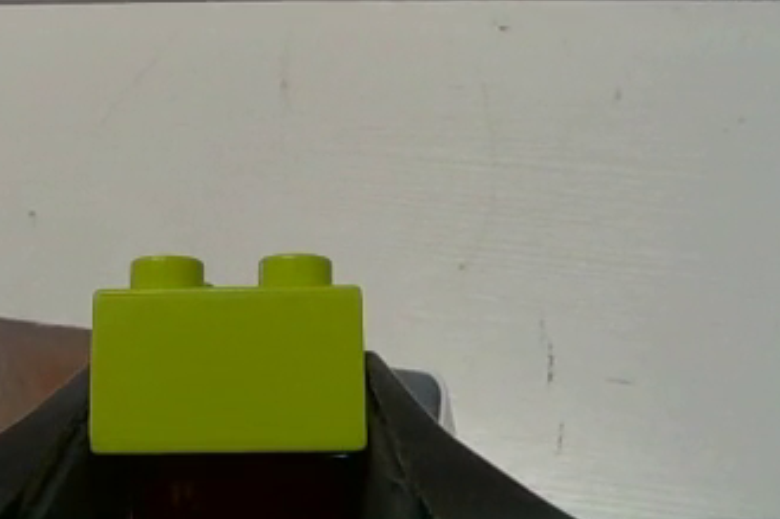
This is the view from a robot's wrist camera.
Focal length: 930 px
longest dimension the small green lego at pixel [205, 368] It measures roughly 1.2 in.
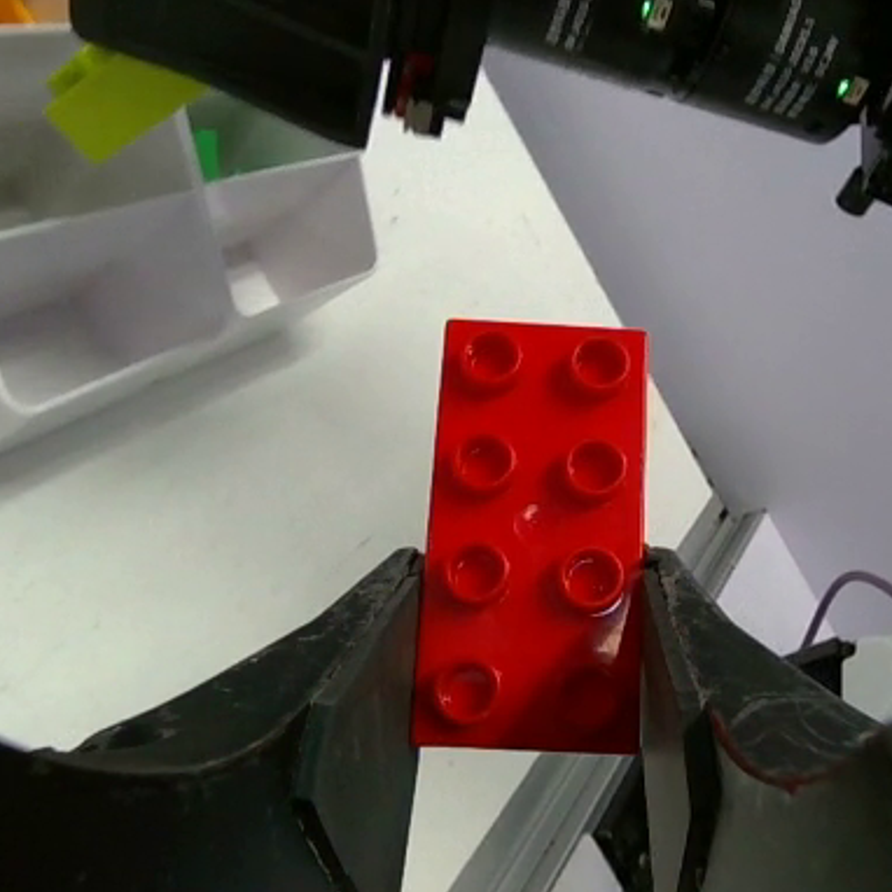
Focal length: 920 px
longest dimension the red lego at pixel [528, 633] It measures roughly 2.6 in.
